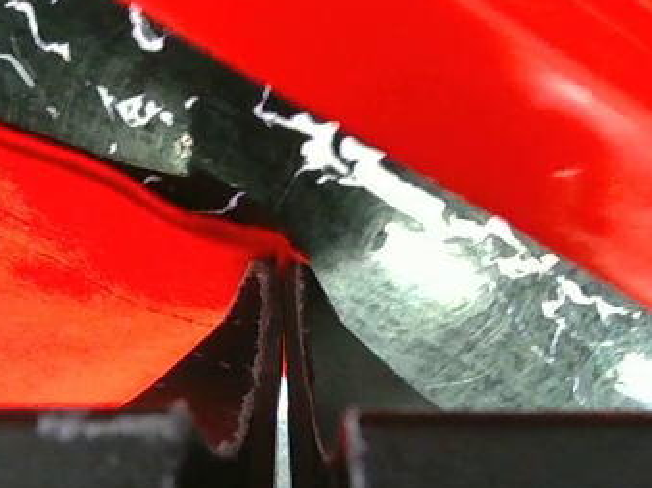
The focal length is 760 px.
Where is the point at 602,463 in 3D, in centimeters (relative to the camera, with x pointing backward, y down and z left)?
(-3.4, 1.0, -1.2)

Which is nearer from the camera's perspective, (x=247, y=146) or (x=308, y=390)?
(x=308, y=390)

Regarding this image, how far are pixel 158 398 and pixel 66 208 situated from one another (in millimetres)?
73

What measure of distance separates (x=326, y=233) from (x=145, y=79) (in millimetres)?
46

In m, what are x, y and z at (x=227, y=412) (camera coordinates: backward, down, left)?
(-0.081, 0.018, 0.010)

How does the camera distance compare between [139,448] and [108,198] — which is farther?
[108,198]

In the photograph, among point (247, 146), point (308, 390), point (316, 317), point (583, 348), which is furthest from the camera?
point (583, 348)

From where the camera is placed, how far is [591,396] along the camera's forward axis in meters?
0.17

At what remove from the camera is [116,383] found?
16.8 centimetres

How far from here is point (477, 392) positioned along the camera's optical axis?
17.0 centimetres

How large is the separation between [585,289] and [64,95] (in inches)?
4.31

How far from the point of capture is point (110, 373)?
16.6cm

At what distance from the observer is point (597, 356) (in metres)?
0.17

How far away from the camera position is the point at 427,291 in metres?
0.16

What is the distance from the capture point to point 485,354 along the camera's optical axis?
165mm

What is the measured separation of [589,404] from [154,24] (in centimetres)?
12.3

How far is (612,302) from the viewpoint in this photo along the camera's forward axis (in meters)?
0.16

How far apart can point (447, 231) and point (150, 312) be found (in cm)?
6.2

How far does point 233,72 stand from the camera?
132 mm

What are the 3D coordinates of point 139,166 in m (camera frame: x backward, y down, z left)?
(-0.141, -0.015, 0.036)

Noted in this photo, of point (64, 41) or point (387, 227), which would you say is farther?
point (387, 227)

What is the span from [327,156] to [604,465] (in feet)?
0.36

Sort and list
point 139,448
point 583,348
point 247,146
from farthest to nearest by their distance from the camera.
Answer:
point 583,348 → point 247,146 → point 139,448
